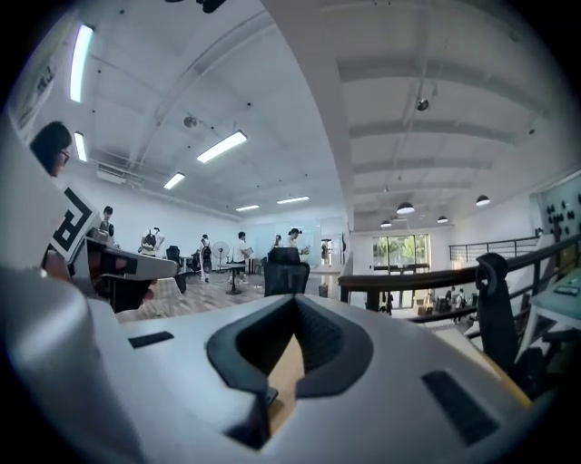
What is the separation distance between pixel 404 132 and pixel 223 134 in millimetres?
4082

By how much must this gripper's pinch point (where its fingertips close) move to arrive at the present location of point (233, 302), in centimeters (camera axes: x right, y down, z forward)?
(-129.6, 149.6, 238.4)

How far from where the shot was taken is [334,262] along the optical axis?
202.47 inches

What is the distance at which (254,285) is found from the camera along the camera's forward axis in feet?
13.116

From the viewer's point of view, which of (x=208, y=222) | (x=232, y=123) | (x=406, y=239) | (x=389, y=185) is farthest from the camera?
(x=406, y=239)

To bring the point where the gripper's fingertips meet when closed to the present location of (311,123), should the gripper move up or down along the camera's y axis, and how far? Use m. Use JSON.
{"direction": "up", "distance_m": 2.252}

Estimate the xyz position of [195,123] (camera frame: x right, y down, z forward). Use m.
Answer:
(-1.423, -1.476, 1.384)

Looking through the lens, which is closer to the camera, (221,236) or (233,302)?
(233,302)

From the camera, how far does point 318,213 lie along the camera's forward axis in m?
5.556

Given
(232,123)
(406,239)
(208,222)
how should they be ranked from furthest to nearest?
(406,239) > (208,222) > (232,123)

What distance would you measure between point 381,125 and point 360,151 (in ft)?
3.011

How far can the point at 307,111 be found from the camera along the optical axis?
2.164 meters

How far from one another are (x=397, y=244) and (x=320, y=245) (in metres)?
4.431

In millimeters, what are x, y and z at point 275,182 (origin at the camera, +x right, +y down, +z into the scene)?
(-795, -1728, 5013)

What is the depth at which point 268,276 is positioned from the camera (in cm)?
143.1

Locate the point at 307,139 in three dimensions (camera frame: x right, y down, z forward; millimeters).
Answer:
(258, -2132, 2932)

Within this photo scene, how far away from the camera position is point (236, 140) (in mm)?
1813

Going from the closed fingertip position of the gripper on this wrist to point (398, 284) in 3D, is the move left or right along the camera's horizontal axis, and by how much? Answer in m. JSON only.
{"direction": "right", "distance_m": 0.479}

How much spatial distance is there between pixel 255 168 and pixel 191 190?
2738 mm

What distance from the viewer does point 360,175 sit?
4119 mm

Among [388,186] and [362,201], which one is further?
[362,201]

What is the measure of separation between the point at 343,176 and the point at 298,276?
1.453m

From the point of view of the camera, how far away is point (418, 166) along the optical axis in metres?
3.174

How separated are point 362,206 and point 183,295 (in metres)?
7.326

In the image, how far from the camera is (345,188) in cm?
216.7

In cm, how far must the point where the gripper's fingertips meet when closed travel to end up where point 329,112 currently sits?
121.3

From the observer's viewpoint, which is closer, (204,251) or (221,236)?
(204,251)
